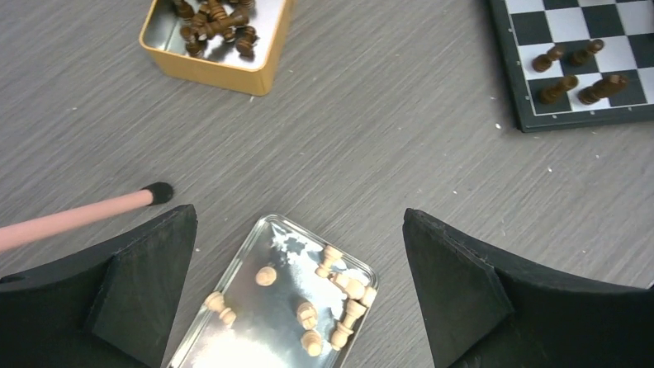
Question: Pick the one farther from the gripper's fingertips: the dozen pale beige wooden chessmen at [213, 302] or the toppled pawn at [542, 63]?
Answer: The toppled pawn.

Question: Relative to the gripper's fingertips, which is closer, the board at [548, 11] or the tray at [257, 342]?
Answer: The tray.

